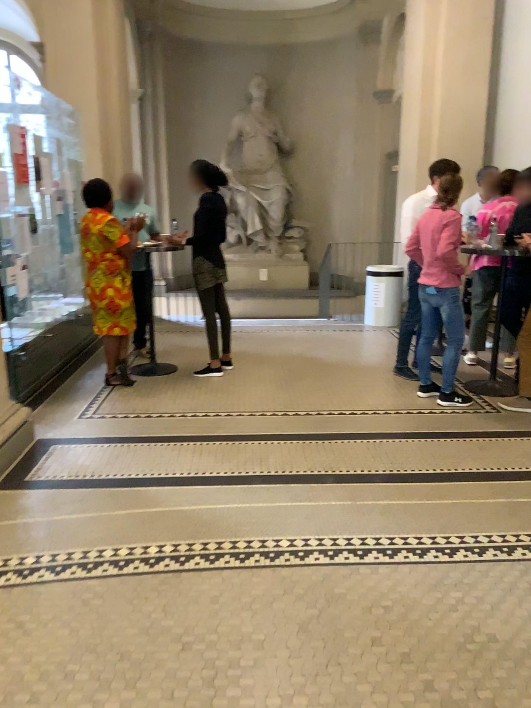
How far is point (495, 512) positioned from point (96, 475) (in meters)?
2.04

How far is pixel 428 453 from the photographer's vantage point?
3.45 metres

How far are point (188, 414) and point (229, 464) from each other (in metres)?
0.89

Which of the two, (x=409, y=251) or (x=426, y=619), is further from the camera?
(x=409, y=251)

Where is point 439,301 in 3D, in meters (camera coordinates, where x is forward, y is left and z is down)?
(4.30, -1.28, -0.38)

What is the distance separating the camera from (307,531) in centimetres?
263

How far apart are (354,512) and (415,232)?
232 cm

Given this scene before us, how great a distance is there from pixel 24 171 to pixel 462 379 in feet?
12.5

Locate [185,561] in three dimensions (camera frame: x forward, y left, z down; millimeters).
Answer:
(2430, 330, 855)

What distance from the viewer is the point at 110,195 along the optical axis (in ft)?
14.8

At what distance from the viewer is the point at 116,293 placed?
4524mm

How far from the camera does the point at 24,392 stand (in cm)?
435

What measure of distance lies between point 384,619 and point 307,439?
1671 mm

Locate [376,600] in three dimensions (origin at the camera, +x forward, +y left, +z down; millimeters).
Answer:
(2195, -413, 917)

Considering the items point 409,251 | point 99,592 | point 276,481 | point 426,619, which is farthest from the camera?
point 409,251

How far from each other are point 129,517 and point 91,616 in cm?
68

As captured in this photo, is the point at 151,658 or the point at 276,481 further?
the point at 276,481

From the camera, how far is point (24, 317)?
173 inches

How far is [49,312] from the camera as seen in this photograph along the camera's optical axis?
4.73m

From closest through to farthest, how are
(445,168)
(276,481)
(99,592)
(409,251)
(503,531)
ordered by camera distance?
1. (99,592)
2. (503,531)
3. (276,481)
4. (445,168)
5. (409,251)

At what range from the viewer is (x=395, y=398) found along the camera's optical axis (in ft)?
14.7

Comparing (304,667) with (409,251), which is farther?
(409,251)

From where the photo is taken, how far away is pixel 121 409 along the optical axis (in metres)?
4.27
